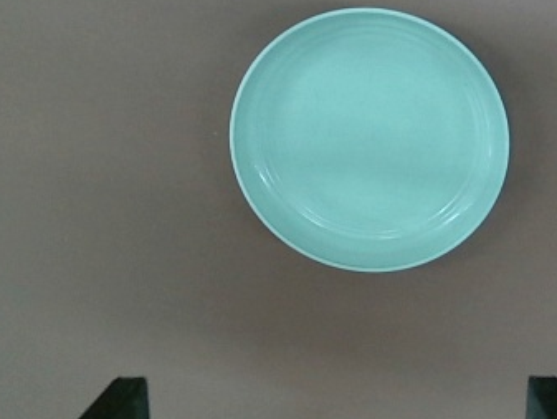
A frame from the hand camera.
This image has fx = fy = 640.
depth to the point at 270,96: 45.7 centimeters
the point at 243,255 depth value: 52.9 centimeters
the point at 354,260 camera distance: 48.6 centimeters
distance camera to the point at 271,267: 52.8 centimeters
the point at 460,310 depth: 51.0 centimeters
depth of the point at 336,262: 48.7 centimeters
